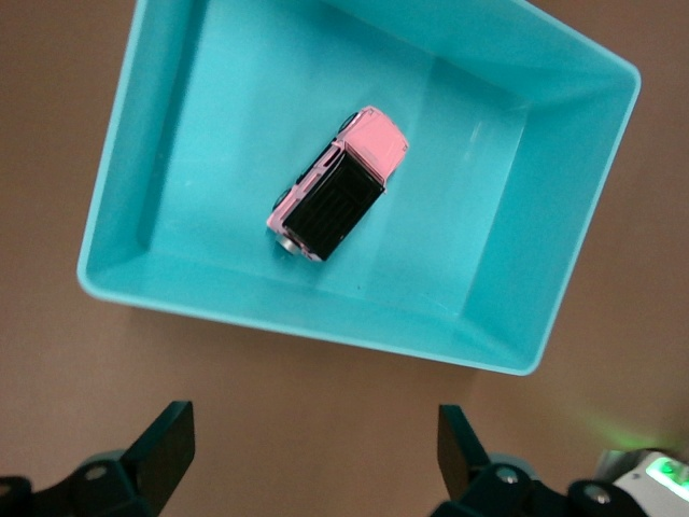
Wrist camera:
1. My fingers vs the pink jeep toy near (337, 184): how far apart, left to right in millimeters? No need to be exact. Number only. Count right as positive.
5
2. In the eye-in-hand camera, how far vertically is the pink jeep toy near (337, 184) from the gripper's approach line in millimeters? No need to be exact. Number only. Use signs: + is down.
-98
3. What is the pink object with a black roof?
A toy car.
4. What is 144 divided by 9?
144 divided by 9 is 16.
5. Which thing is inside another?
The toy car is in the bin.
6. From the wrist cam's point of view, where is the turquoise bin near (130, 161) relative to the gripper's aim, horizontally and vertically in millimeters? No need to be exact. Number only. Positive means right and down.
(-114, -108)
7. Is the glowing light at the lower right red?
No, it's green.
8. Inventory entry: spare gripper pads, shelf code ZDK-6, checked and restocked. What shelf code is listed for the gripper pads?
The listed shelf code is ZDK-6.
